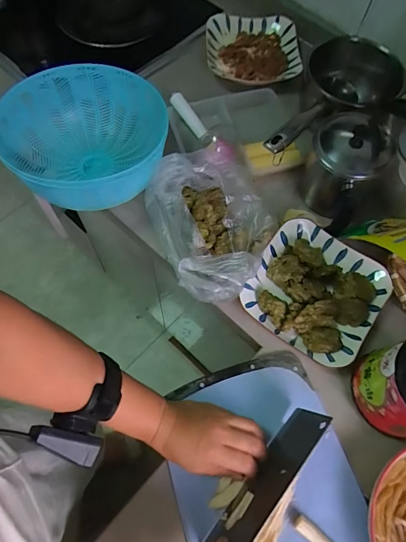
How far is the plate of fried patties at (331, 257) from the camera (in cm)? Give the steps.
Edge pixels: (262, 254), (374, 323)
Physical span: about 19.1 cm
Apparent span = sqrt((374 - 262)^2 + (323 - 254)^2) = 132 px
Focal length: about 370 px
Distance = focal length * physical span / apparent span = 370 * 19.1 / 132 = 53.5 cm
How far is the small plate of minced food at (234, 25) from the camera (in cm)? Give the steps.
Edge pixels: (206, 49), (298, 49)
Physical span: about 19.0 cm
Apparent span = 298 - 206 = 92 px
Distance = focal length * physical span / apparent span = 370 * 19.0 / 92 = 76.4 cm
